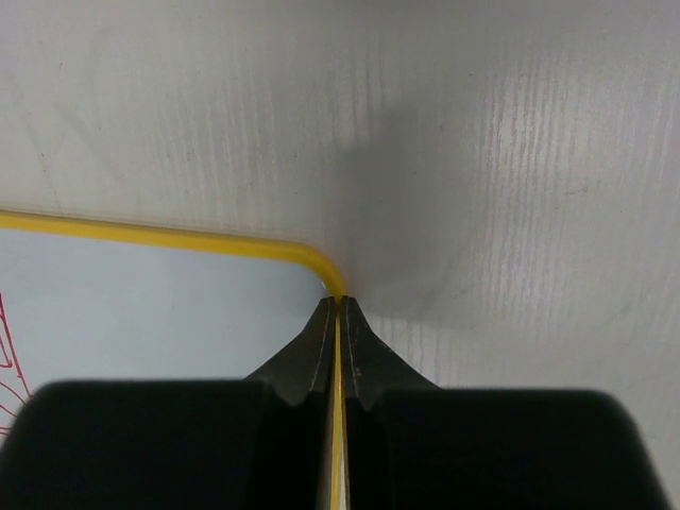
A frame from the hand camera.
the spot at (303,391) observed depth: 7.2 cm
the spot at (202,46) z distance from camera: 12.7 cm
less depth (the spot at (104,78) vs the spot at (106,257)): the spot at (104,78)
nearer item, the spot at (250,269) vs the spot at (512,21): the spot at (512,21)
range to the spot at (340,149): 13.0 cm
